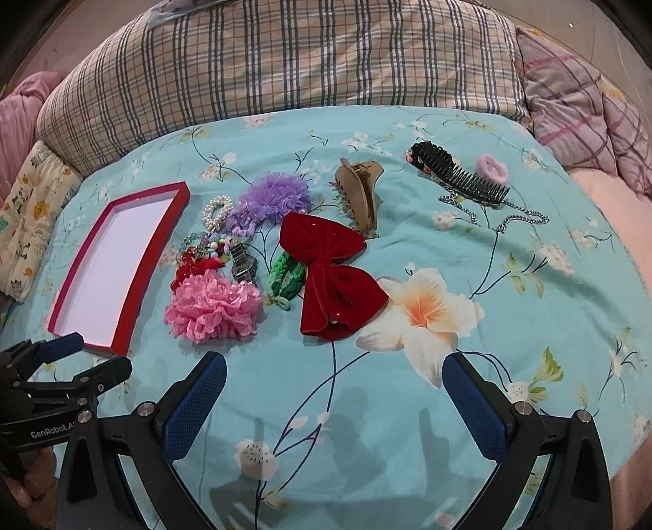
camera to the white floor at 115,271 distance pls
0.302 m

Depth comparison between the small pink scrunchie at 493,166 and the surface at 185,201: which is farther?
the surface at 185,201

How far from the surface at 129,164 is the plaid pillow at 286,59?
0.425 m

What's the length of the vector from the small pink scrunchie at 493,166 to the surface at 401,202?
0.154 m

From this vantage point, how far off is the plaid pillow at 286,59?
0.411 m

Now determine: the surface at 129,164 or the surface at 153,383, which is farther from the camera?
the surface at 129,164

